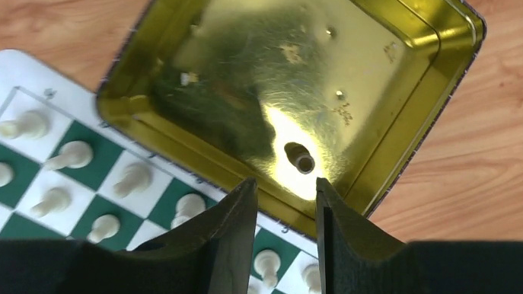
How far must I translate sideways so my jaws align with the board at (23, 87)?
Left by 17.0 centimetres.
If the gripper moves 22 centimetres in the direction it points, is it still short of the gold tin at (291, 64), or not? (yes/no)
No.
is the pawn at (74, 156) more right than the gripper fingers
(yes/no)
No.
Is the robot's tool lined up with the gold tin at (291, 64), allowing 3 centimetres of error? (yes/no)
Yes.
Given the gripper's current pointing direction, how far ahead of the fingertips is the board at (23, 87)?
7.9 centimetres.
